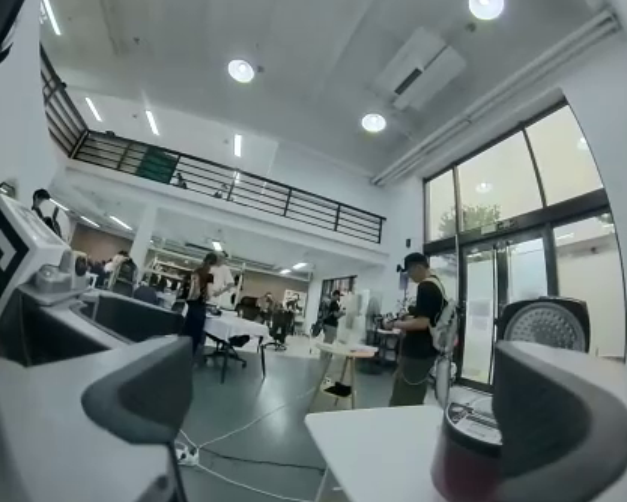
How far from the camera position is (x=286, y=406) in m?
2.23

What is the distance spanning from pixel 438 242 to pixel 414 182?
5.624 ft

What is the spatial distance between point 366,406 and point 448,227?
11.954 ft

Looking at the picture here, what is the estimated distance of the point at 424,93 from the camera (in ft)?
11.23

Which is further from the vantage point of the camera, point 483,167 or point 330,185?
point 330,185

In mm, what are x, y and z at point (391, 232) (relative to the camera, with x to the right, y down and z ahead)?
(1999, -472, 5561)

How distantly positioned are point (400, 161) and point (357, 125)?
4.581ft

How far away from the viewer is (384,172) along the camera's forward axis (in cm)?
550.0

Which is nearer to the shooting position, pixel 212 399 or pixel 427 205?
pixel 212 399

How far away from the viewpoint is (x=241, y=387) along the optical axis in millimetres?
2561

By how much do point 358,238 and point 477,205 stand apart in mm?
2739

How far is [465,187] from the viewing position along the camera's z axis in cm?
389.3

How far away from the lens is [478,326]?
10.136 feet

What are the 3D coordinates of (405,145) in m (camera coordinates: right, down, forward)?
(2.293, -2.678, 5.067)

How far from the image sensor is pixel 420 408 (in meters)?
0.81

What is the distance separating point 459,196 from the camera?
157.21 inches

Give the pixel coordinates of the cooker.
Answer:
[469,457]

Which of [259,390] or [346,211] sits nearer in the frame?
[259,390]
